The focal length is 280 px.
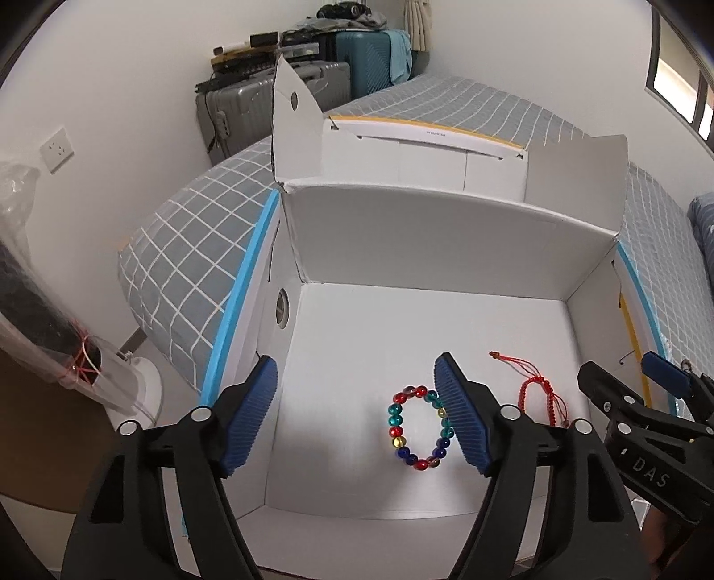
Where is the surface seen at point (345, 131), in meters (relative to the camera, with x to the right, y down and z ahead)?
(-0.014, -0.246, 0.368)

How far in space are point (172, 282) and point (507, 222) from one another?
369mm

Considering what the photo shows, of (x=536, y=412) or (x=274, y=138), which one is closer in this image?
(x=274, y=138)

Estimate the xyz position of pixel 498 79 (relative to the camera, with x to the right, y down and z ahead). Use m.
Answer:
(0.609, -0.906, 0.776)

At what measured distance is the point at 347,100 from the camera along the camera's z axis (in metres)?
0.753

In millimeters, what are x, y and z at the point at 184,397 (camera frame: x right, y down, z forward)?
(-569, 348, 737)

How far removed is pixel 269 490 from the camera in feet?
0.566

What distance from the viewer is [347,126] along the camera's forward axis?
36.4 cm

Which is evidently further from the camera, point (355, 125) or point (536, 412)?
point (355, 125)

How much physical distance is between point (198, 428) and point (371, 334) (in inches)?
7.83

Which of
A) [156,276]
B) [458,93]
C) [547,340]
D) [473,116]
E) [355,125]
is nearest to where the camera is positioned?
[547,340]

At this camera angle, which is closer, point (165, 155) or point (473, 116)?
point (165, 155)

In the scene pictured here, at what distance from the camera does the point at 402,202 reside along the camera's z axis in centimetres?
19.6

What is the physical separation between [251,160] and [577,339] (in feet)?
1.870

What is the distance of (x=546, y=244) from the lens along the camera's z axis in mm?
209

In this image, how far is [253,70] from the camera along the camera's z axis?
53.4 cm

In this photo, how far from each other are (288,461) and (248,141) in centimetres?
68.0

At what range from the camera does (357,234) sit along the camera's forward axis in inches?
8.92

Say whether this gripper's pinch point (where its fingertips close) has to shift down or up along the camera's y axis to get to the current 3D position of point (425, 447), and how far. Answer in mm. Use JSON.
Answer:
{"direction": "down", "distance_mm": 91}

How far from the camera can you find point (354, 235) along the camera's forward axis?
22.7 centimetres

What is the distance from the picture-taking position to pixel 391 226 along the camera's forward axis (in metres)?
0.216

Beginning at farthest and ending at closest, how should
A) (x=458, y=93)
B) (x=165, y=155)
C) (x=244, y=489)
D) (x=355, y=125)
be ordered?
(x=458, y=93) > (x=165, y=155) > (x=355, y=125) > (x=244, y=489)

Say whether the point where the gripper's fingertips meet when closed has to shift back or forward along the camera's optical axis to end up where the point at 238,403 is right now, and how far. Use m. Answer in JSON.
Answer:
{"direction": "back", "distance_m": 0.051}

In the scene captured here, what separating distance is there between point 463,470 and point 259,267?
222 mm

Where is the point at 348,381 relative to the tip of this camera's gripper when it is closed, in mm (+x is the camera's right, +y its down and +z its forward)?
(-5, 41, 97)

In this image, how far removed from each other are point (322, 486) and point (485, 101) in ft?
3.726

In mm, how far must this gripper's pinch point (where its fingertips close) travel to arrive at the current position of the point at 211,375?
69
